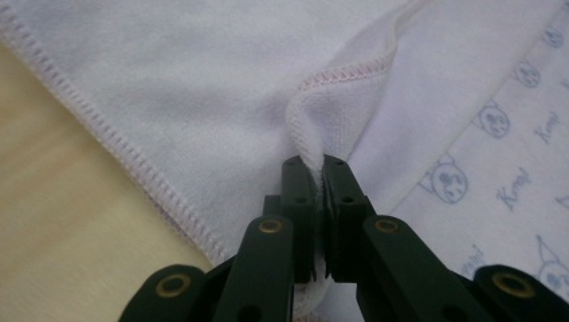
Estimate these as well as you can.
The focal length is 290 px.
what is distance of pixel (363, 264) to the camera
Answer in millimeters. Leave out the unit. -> 74
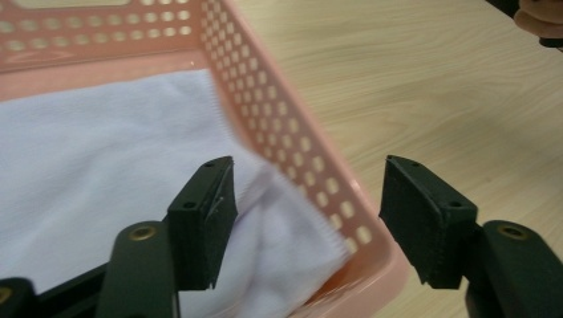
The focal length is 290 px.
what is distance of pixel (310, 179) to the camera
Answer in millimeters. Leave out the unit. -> 177
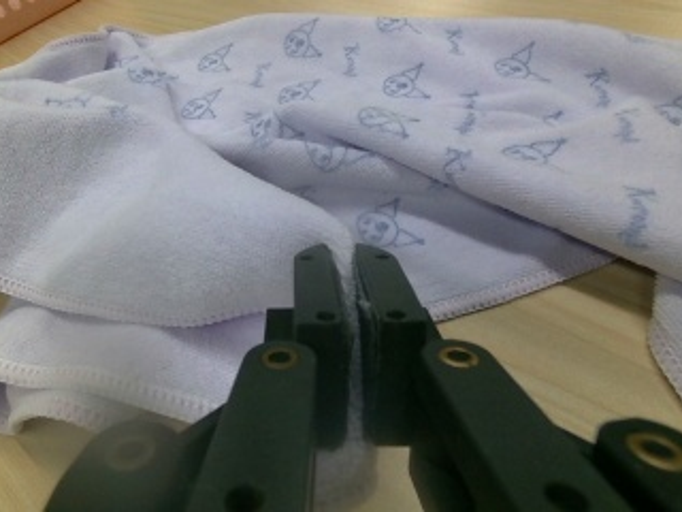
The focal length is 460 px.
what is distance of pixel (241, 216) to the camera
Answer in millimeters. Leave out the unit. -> 136
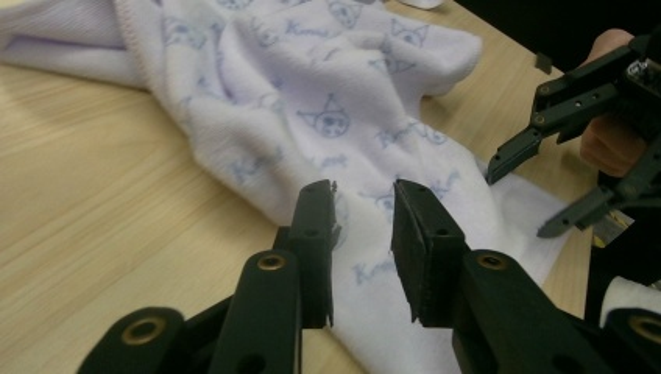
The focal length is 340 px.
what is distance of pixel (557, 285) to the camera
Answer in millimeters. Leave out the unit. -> 207
